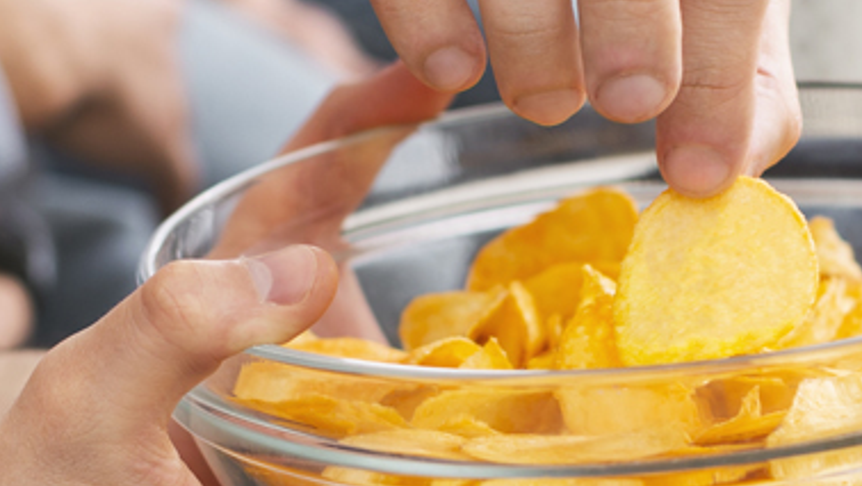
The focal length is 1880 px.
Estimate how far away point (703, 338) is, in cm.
40.5
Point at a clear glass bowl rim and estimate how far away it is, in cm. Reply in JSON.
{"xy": [714, 366], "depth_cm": 35.4}
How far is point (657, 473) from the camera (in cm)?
36.5
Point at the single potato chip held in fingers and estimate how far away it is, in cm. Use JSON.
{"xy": [714, 277], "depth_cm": 41.0}
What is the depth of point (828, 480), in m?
0.370
